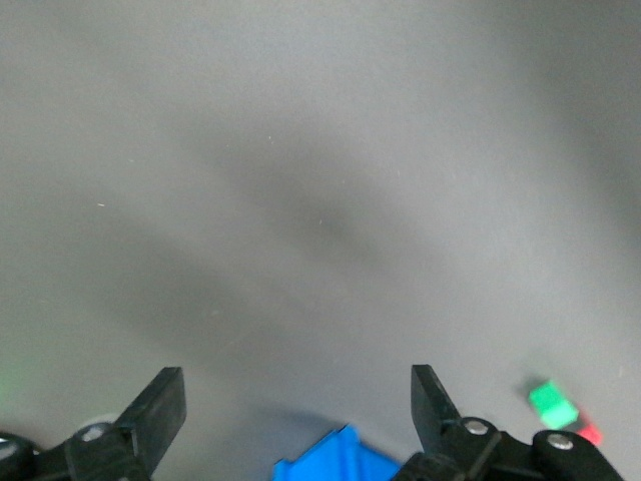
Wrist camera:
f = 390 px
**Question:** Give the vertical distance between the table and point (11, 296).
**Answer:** 0 millimeters

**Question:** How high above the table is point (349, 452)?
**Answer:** 36 millimeters

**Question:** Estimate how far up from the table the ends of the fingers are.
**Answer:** 236 millimeters

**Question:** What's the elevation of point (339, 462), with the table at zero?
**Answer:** 45 millimeters

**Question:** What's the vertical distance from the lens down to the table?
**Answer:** 354 millimeters

